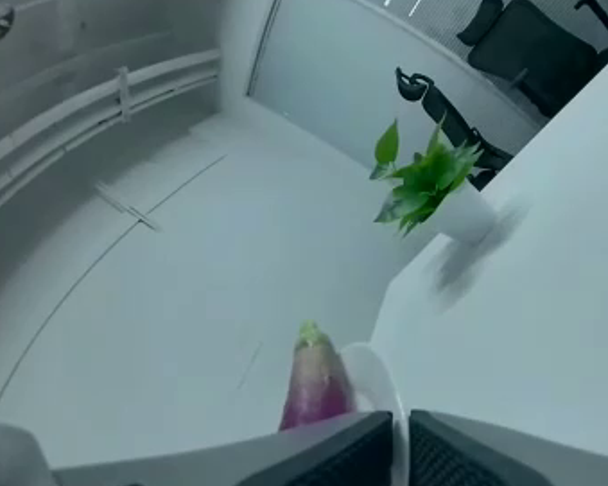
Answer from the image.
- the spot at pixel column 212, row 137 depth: 252.6 centimetres
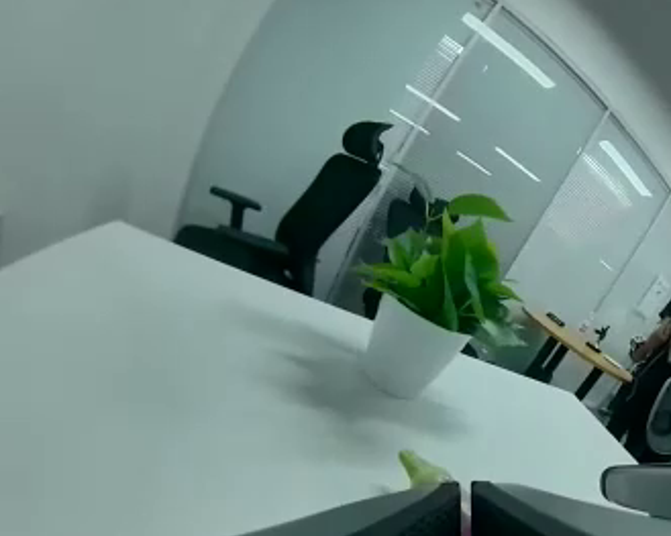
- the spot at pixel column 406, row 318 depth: 27.7 centimetres
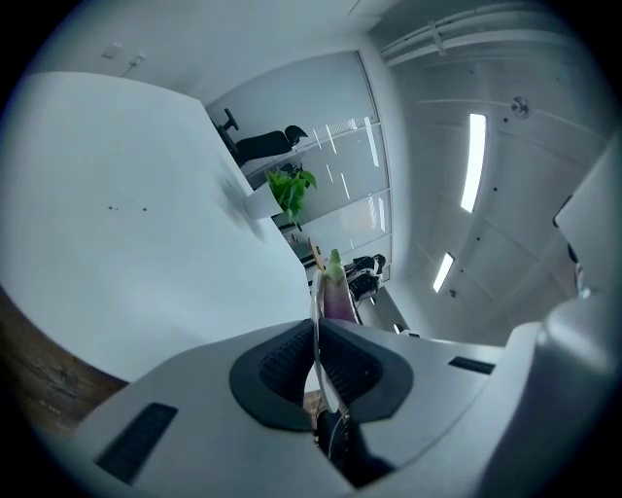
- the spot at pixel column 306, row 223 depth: 252.7 centimetres
